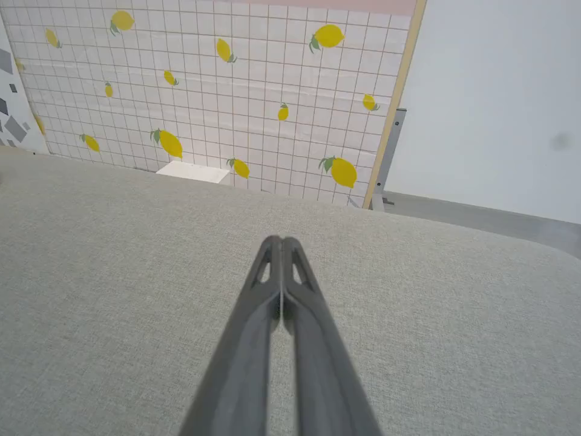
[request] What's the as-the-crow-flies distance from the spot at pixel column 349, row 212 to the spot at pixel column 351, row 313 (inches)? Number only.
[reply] 7.2
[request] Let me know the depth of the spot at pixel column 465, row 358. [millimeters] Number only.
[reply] 251
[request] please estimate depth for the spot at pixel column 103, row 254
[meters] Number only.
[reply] 0.299
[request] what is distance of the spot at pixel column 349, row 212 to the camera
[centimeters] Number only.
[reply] 42.8
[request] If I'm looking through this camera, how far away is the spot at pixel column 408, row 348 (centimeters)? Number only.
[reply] 25.1
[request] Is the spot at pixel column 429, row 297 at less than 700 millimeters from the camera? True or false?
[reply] true
